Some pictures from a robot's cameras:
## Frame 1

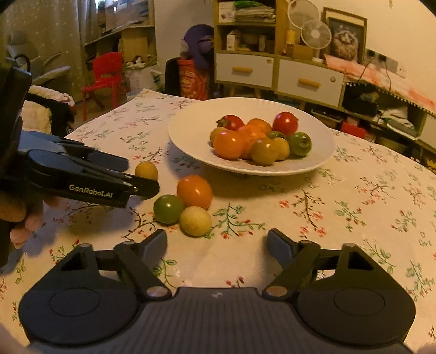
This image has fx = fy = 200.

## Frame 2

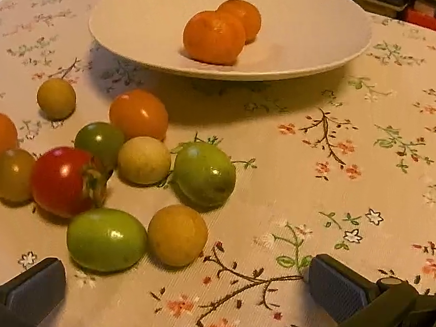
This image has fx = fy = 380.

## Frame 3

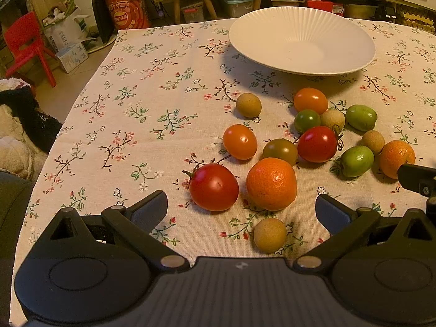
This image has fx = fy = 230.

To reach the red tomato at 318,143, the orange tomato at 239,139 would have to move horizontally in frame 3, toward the right.
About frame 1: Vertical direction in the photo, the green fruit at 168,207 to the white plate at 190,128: up.
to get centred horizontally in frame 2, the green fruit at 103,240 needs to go right.
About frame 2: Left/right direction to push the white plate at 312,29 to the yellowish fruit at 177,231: left.
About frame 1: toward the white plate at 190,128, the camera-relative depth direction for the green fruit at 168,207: farther
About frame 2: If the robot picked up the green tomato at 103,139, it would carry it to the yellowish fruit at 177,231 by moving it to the right in the frame.
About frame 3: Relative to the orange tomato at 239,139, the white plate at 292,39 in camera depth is farther.
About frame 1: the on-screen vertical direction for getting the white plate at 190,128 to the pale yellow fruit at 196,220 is down
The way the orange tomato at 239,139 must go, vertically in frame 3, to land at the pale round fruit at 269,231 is down.
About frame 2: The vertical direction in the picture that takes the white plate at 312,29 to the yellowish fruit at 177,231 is down.
